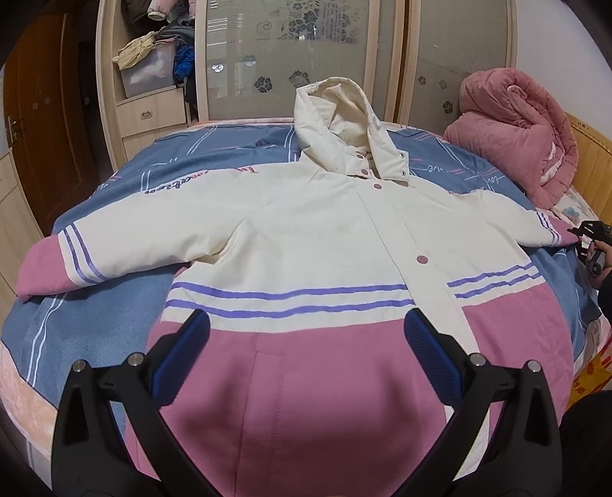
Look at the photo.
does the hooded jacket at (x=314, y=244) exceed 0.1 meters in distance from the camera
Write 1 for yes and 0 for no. 1
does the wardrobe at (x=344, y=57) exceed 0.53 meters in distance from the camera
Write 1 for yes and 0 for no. 1
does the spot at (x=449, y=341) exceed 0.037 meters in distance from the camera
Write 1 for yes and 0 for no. 1
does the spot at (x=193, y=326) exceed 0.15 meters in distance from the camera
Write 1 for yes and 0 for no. 0
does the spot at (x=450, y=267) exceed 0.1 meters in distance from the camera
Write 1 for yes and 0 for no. 1
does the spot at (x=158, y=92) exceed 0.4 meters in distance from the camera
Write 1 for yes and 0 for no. 1
